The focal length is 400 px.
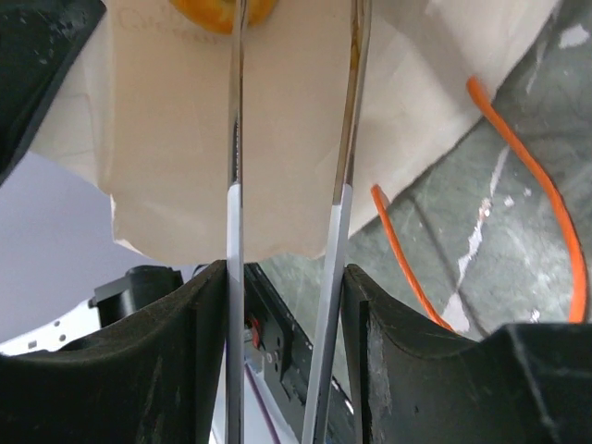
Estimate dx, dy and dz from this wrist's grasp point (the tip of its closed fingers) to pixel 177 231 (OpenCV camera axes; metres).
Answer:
(-0.063, -0.013, 0.075)

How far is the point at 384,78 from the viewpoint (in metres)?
0.20

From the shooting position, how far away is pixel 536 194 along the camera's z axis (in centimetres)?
14.6

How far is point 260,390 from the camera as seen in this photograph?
0.48m

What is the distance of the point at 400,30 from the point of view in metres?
0.19

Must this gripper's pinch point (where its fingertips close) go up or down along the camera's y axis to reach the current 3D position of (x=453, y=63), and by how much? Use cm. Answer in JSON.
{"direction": "up", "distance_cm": 8.6}

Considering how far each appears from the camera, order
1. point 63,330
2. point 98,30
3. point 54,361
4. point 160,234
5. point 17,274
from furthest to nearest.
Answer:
point 17,274 > point 63,330 > point 160,234 > point 98,30 > point 54,361

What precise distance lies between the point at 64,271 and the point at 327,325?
2.096ft

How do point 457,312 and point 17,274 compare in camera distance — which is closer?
point 457,312

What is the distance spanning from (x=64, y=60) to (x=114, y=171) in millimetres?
78

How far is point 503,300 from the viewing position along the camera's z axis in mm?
166

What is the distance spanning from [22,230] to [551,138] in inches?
26.11

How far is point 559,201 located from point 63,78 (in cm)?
19.1

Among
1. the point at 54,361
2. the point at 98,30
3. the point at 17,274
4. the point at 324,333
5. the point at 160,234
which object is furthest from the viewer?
the point at 17,274

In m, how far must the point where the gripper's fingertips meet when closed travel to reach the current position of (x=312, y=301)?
0.19

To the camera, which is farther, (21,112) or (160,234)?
(160,234)

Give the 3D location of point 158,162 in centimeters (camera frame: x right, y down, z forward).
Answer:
(-8.0, -3.5, 23.5)

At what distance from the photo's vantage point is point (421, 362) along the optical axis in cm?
5.0

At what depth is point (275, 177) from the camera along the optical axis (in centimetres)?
25.0

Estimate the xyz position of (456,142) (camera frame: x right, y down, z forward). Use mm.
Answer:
(71, -35, 176)

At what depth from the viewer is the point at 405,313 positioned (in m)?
0.09

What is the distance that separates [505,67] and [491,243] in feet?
0.23

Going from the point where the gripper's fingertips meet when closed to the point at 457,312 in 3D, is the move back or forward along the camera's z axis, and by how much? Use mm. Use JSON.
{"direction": "forward", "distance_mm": 41}

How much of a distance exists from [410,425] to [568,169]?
0.12 meters

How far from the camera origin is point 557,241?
5.60 inches

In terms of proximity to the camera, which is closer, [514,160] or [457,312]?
[514,160]

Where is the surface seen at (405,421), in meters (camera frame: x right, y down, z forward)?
(0.017, 0.031, 0.062)
